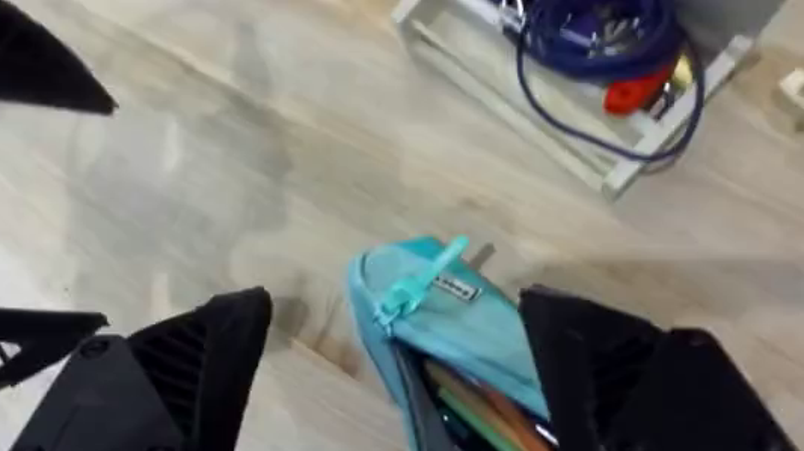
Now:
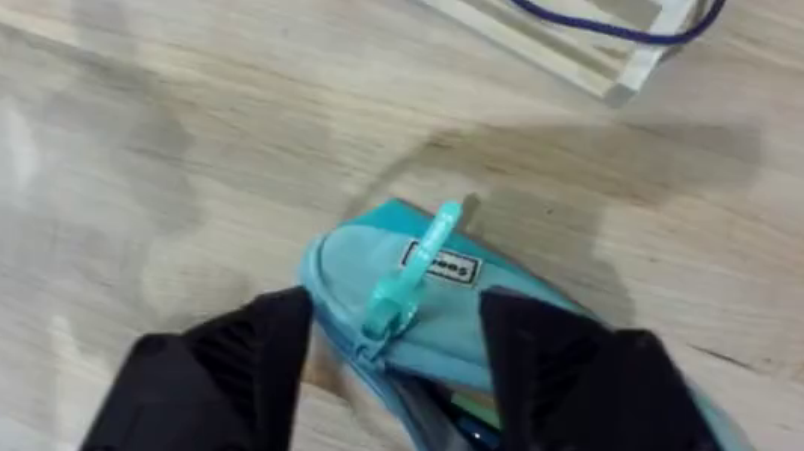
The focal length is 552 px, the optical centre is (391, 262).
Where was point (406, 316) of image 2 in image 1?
[412, 304]
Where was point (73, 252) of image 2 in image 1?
[186, 229]
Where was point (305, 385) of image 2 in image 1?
[330, 365]
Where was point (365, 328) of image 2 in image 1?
[383, 306]
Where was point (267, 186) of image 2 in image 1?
[339, 209]
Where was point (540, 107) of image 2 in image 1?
[552, 191]
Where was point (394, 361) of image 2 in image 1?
[399, 333]
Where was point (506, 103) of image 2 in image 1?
[527, 183]
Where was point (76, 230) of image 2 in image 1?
[193, 213]
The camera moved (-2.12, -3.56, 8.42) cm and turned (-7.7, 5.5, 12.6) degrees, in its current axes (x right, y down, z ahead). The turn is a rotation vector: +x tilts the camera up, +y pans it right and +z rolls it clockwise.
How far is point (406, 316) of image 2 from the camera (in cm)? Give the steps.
Match in image 1: (412, 304)
Lens distortion: small
Corrected for the turn = (412, 304) rotated by (7.7, -5.5, -12.6) degrees = (360, 230)
Disparity in y = 230 − 316 = -86 px
Pixels from centre = 230 − 262 = -32 px
Depth = (focal length × move down − pixels from centre × move ahead) ÷ disparity = (552 × (-3.56) − (-32) × 8.42) ÷ (-86) = (-1965.12 − (-269.44)) ÷ (-86) = -1695.68 ÷ (-86) = 19.7 cm
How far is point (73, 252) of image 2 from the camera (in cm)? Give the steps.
Match in image 1: (186, 229)
Lens distortion: small
Corrected for the turn = (186, 229) rotated by (7.7, -5.5, -12.6) degrees = (110, 206)
Disparity in y = 206 − 252 = -46 px
Pixels from centre = 206 − 262 = -56 px
Depth = (focal length × move down − pixels from centre × move ahead) ÷ disparity = (552 × (-3.56) − (-56) × 8.42) ÷ (-46) = (-1965.12 − (-471.52)) ÷ (-46) = -1493.6 ÷ (-46) = 32.5 cm
